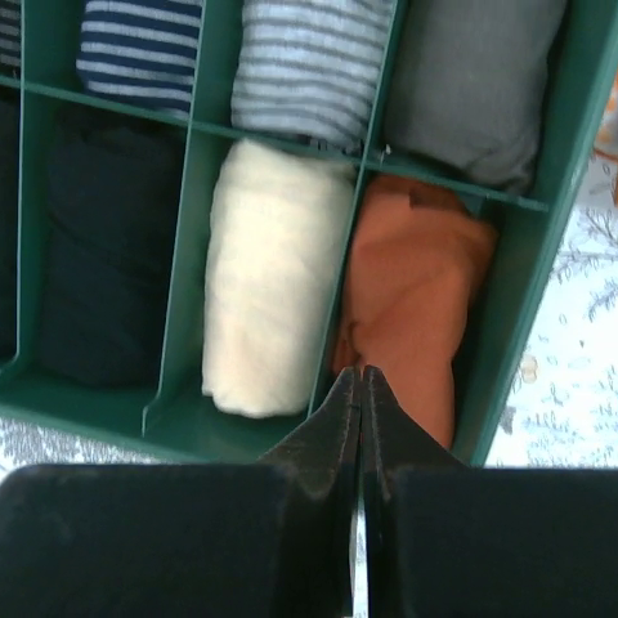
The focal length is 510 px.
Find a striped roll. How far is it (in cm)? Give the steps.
Pixel: (139, 44)
Edge pixels: (81, 45), (196, 59)
Apparent span = √((196 - 81)² + (59 - 45)²) = 116 px
Physical span ≈ 4.1 cm
Depth = focal length × physical span / apparent span = 510 × 4.1 / 116 = 18.0 cm
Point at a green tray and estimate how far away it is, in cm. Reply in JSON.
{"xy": [165, 419], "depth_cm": 19.8}
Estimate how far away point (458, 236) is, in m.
0.182
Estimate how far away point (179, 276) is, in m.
0.186
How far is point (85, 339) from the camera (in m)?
0.197
